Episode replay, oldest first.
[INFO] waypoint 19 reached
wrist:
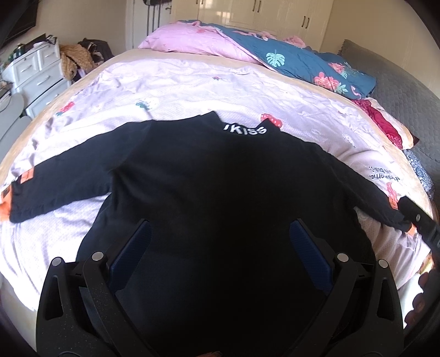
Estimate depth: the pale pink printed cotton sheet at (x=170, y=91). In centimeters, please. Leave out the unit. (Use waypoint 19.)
41.2
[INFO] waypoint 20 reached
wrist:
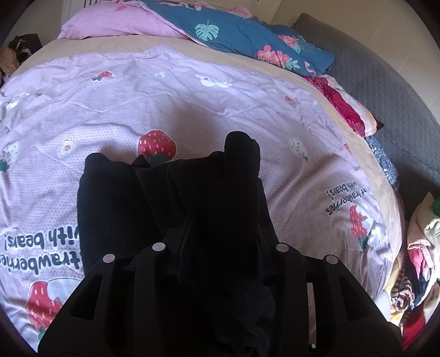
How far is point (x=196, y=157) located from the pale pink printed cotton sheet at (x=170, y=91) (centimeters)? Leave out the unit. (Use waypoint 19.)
27.1
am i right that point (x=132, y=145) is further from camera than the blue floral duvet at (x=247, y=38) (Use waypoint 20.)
nope
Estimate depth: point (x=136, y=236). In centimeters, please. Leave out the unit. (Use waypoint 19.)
8.9
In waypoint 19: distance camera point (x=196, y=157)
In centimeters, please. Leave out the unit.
26.2
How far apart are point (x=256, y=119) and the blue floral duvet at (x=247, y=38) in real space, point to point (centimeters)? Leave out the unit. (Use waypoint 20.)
59.8
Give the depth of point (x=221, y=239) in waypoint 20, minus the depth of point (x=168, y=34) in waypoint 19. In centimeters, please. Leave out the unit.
-69.6
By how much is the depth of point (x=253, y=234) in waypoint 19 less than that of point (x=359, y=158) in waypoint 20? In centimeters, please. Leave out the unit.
31.6
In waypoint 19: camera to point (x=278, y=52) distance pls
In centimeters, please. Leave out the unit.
77.3
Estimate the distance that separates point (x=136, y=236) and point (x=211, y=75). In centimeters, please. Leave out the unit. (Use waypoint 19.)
59.2
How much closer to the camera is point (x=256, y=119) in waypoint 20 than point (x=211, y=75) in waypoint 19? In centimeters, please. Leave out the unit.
18.0
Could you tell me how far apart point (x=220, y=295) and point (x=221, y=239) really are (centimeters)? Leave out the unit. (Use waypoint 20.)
4.4
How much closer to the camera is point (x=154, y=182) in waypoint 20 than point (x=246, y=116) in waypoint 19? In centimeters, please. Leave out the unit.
24.3
